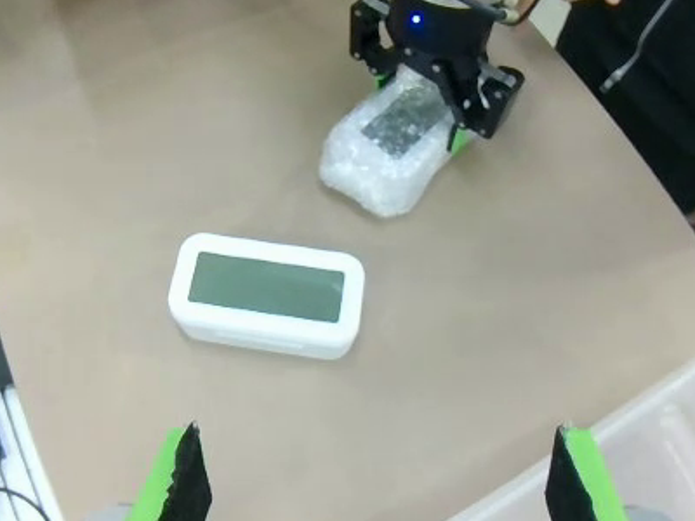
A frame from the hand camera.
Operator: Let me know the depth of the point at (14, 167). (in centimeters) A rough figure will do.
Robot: 52 centimeters
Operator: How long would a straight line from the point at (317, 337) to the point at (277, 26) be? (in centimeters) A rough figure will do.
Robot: 34 centimeters
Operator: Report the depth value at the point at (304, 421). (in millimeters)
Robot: 452 millimeters
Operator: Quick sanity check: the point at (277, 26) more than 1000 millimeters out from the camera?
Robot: Nope
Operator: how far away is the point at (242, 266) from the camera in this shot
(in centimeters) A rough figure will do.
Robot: 45 centimeters
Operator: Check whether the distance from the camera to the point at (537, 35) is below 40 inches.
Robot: Yep
